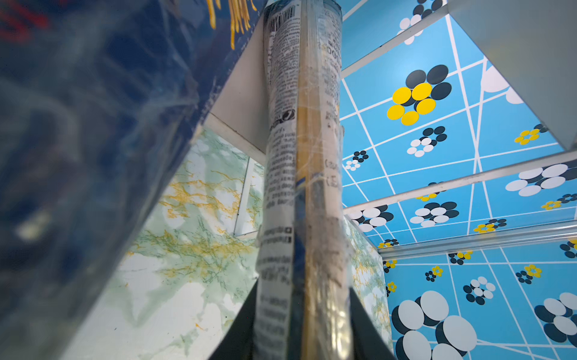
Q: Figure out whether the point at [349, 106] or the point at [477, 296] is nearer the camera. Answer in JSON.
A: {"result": "point at [349, 106]"}
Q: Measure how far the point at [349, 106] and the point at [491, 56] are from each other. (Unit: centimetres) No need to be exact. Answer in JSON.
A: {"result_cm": 25}
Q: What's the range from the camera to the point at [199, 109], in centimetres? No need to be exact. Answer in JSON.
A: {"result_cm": 6}
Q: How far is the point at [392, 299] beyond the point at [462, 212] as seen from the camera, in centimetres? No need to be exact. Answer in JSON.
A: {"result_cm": 12}
